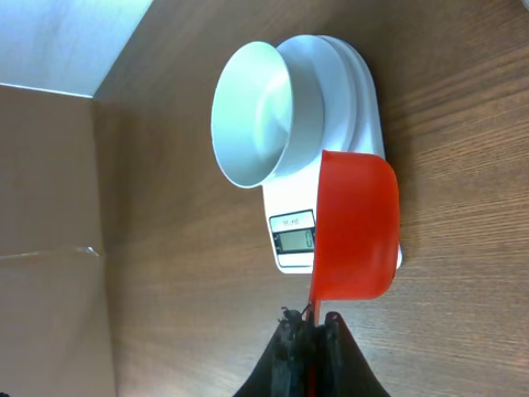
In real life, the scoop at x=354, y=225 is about 4.3 centimeters long.
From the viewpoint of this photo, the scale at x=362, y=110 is 29.1 centimeters away.
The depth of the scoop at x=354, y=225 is 9.6 centimeters.
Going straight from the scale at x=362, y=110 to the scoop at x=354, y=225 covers 21.1 centimeters.
